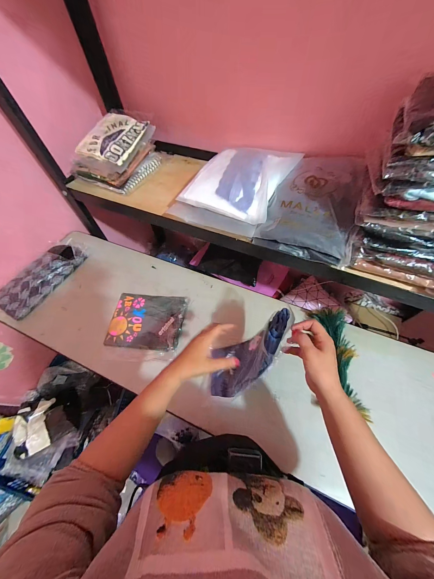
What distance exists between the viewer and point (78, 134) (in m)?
0.834

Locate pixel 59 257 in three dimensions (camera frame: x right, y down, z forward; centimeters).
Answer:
(-59.1, -11.9, 82.4)

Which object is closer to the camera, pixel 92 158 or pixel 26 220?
pixel 92 158

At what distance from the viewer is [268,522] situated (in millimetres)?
230

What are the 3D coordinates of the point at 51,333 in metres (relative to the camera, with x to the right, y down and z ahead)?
(-0.551, 0.145, 0.734)

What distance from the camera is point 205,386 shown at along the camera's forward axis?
62.8cm

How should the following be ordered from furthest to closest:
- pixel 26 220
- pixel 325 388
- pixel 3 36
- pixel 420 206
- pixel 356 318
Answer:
pixel 356 318, pixel 26 220, pixel 3 36, pixel 420 206, pixel 325 388

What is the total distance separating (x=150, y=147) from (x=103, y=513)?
99.1 cm

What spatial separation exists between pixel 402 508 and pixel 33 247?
121.7 cm

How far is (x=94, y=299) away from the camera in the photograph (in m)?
0.799

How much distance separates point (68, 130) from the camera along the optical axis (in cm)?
79.3

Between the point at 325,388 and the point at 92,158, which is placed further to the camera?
the point at 92,158

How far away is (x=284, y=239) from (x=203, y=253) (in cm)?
62.3

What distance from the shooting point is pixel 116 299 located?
805 mm

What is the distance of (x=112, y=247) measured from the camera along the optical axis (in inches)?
34.09

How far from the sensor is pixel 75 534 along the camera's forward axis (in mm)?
238

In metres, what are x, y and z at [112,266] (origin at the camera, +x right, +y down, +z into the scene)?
(-0.400, -0.090, 0.843)

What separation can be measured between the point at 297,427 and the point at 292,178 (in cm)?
70.7

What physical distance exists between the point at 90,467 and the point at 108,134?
0.931 meters

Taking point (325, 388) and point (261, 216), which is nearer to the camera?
point (325, 388)

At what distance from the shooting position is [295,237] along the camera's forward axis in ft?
1.918

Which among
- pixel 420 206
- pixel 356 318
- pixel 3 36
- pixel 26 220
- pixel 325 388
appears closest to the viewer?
pixel 325 388

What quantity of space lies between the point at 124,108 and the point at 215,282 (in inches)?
30.10
